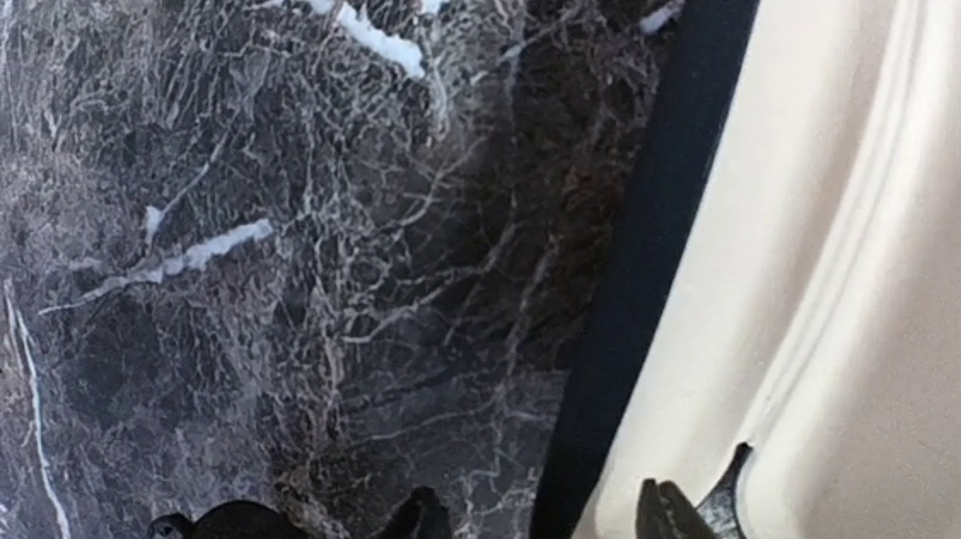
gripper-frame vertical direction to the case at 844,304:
up
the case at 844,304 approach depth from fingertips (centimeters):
2.8
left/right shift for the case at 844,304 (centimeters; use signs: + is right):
6.2
